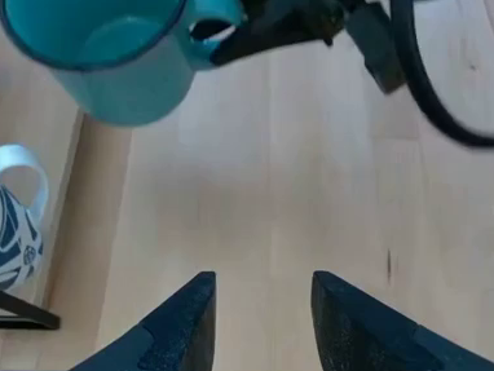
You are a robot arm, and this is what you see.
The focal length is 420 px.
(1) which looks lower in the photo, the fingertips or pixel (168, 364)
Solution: In the photo, pixel (168, 364) appears lower than the fingertips.
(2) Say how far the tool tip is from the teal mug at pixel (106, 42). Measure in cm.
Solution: I estimate 23 cm.
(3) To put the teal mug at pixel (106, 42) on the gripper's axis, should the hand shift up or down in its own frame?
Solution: It's up.
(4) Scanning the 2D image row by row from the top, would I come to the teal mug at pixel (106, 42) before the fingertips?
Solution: Yes.
